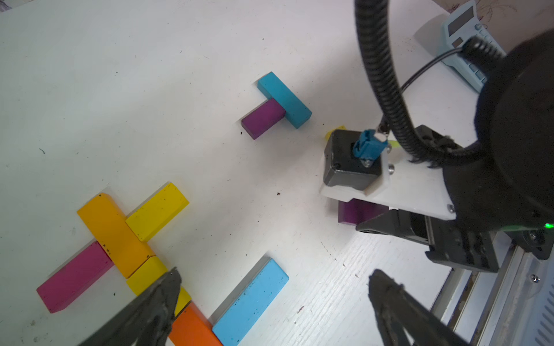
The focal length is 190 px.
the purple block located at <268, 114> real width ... 3.1 cm
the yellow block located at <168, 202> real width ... 3.3 cm
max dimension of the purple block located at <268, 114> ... 6.1 cm
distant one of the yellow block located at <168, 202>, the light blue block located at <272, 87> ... the light blue block
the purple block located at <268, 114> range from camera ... 27.6 cm
